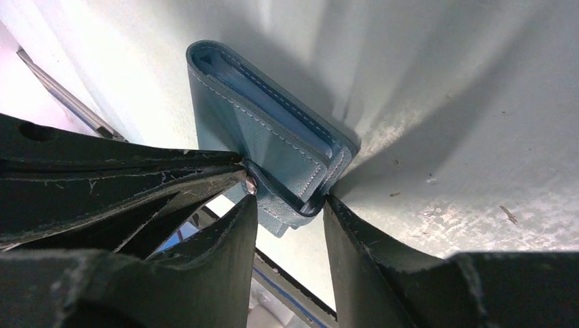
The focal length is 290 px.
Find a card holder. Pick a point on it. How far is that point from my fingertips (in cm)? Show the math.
Where the fingertips would meet: at (290, 199), depth ~ 14.9 cm
Card holder: at (254, 121), depth ~ 11.5 cm
Forward = object depth - fingertip depth = 11.5 - 14.9 = -3.4 cm
Right of the fingertips ~ -1.4 cm
Down from the fingertips ~ -3.4 cm
Total distance = sqrt(forward**2 + right**2 + down**2) = sqrt((-3.4)**2 + (-1.4)**2 + (-3.4)**2) = 5.0 cm
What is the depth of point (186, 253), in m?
0.08
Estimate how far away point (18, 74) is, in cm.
49.7
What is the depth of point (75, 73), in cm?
32.0
